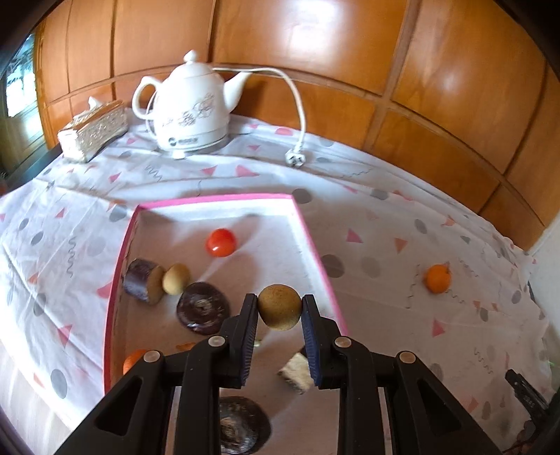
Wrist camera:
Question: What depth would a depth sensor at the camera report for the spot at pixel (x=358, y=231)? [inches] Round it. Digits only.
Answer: 11

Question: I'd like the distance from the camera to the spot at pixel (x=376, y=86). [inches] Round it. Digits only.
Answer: 12

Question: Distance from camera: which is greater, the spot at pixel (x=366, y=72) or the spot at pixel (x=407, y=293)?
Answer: spot at pixel (x=366, y=72)

